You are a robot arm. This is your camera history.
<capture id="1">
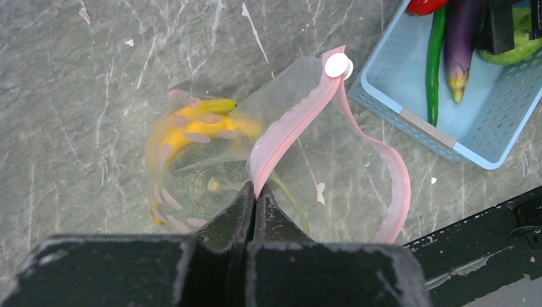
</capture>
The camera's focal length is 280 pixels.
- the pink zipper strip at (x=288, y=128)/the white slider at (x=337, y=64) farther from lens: the white slider
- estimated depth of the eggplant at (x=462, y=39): 395 millimeters
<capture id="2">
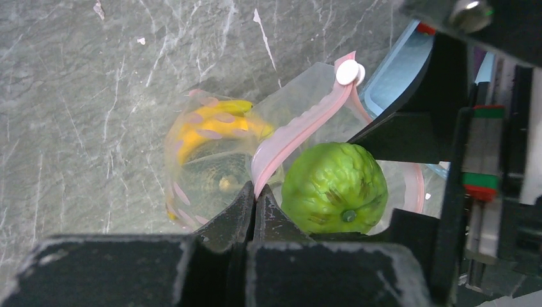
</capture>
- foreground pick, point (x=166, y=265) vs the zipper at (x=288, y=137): point (x=166, y=265)
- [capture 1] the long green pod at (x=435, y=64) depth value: 412 millimeters
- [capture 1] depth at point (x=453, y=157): 388 millimeters
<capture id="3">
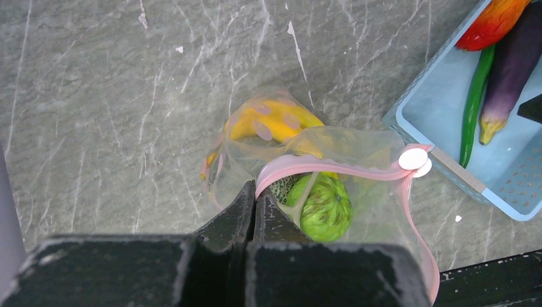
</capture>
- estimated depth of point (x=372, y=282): 31 millimeters
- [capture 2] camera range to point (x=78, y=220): 409 millimeters
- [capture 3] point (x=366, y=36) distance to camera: 425 millimeters
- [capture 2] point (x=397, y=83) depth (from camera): 427 millimeters
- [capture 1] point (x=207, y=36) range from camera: 412 millimeters
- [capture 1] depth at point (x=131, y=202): 399 millimeters
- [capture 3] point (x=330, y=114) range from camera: 425 millimeters
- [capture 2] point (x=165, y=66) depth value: 416 millimeters
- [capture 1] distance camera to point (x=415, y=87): 421 millimeters
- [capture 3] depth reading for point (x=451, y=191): 416 millimeters
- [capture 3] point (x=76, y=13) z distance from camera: 444 millimeters
